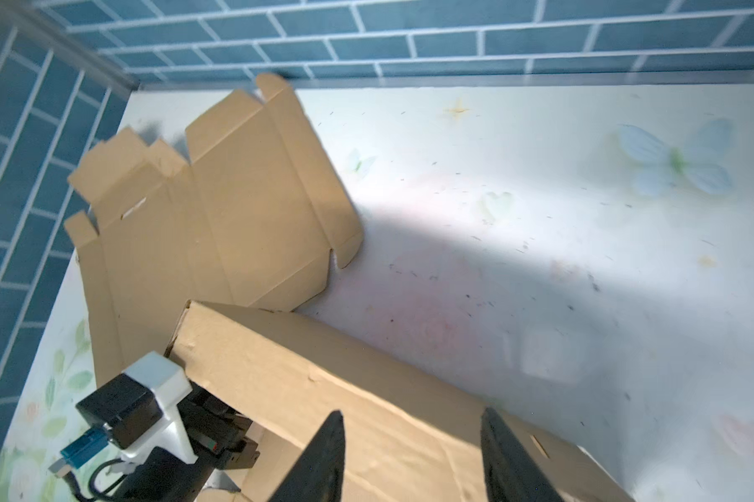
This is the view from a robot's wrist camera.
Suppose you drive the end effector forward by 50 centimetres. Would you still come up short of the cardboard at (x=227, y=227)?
No

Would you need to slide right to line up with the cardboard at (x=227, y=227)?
No

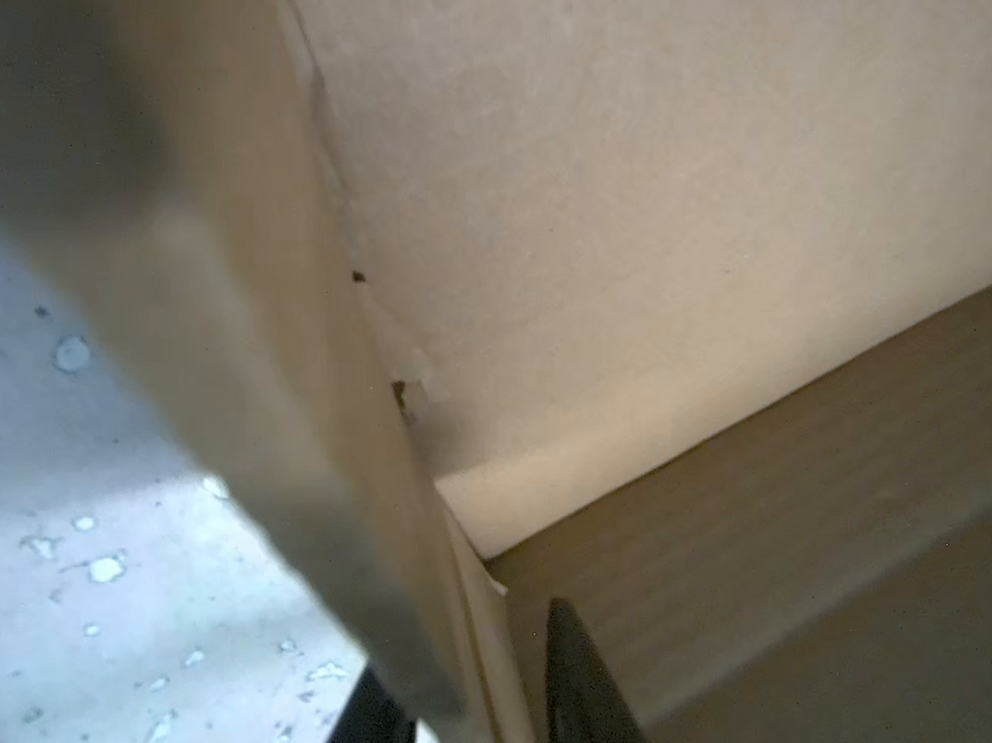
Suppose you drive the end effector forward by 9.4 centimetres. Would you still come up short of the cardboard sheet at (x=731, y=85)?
No

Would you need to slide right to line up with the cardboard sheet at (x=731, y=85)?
Yes

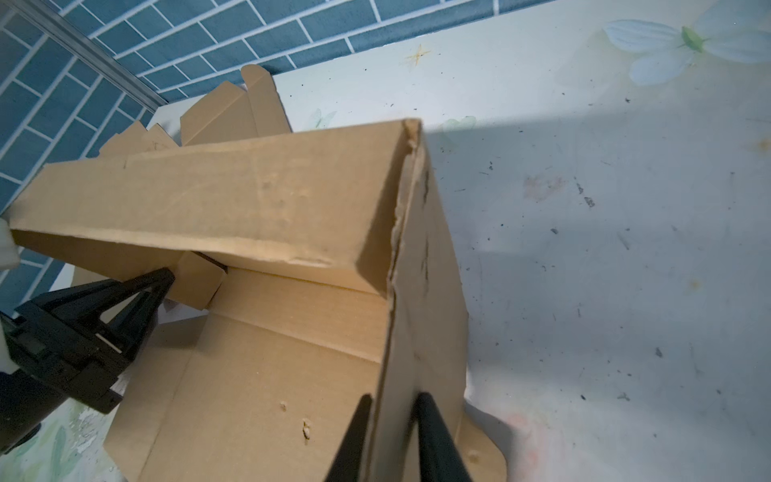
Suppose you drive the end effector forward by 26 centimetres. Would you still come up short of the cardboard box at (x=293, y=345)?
No

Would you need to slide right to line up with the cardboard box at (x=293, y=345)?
No

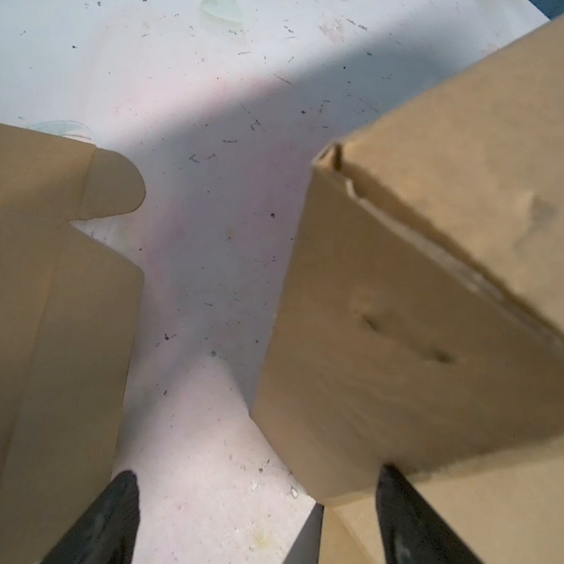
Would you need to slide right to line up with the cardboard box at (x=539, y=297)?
Yes

